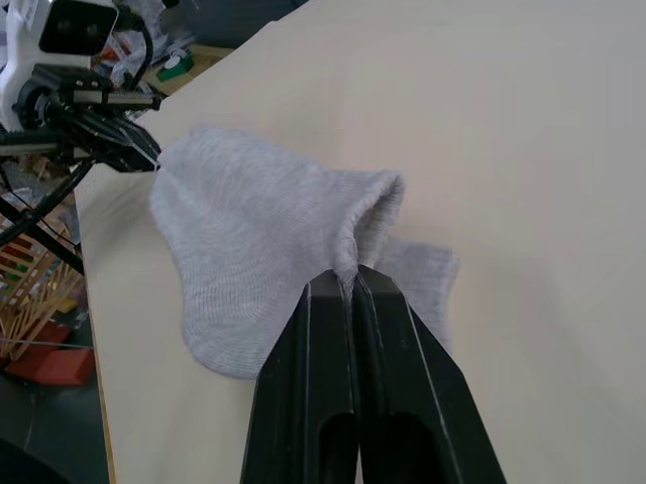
Is the cuff at (x=347, y=276) or the point at (x=178, y=447) the nearer one?
the cuff at (x=347, y=276)

Compute the norm of the vector from the cuff at (x=347, y=276) to the point at (x=178, y=447). No need to be exact.
about 142 mm

Give me the depth of the point at (x=94, y=323). No need to be exact.
about 282 mm

Which one's nearer, the point at (x=119, y=185) or the point at (x=113, y=380)?
the point at (x=113, y=380)

